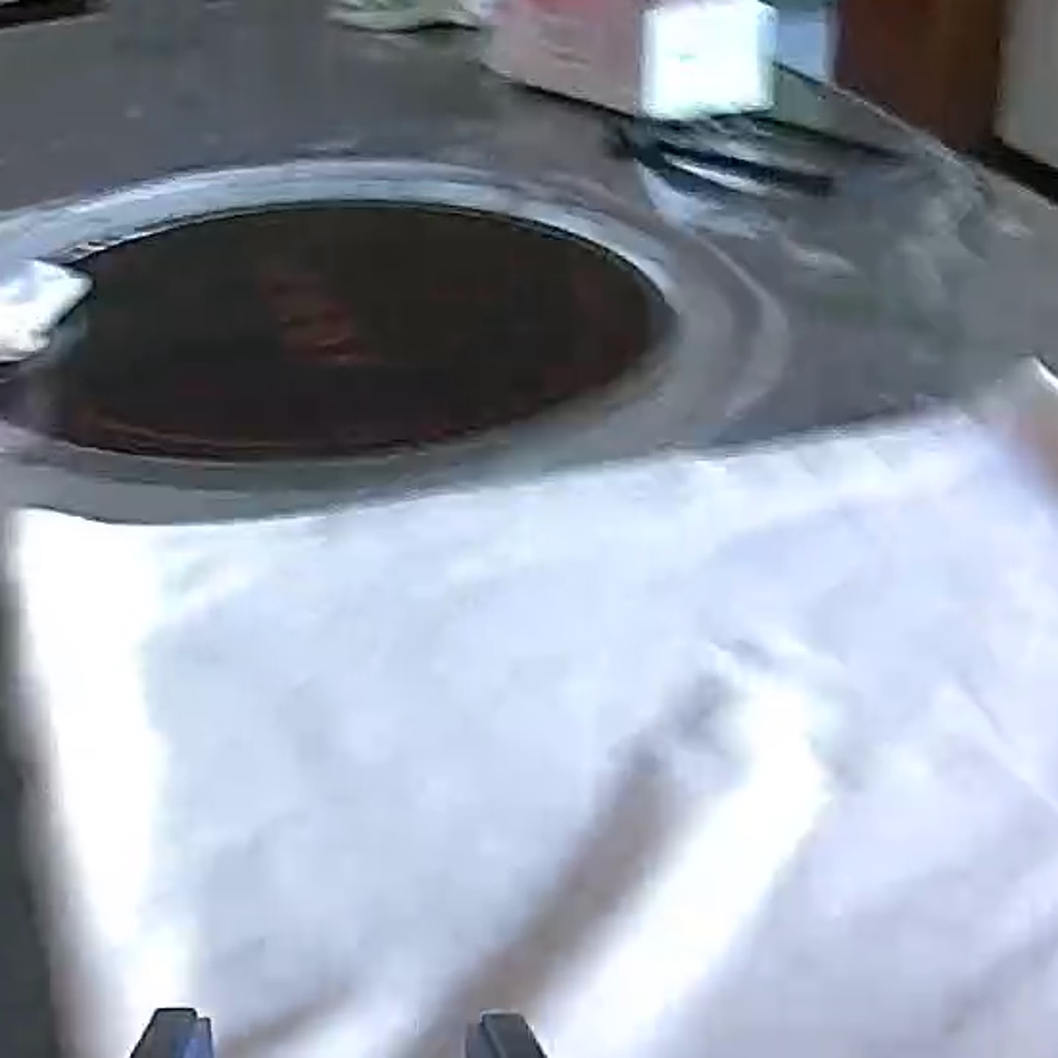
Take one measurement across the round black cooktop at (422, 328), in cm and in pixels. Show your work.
Physical size: about 17.8 cm
Endpoints: (57, 337), (671, 322)
Apparent size = sqrt((671 - 57)^2 + (337 - 322)^2) = 614 px
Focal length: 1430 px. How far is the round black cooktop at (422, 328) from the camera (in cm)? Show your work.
Distance from the camera = focal length * physical size / apparent size = 1430 * 17.8 / 614 = 41.5 cm
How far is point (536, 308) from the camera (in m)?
0.408
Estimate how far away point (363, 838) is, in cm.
22.9
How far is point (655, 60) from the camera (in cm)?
55.1
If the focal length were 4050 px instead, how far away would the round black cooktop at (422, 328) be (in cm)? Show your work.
Distance from the camera = focal length * physical size / apparent size = 4050 * 17.8 / 614 = 117.4 cm
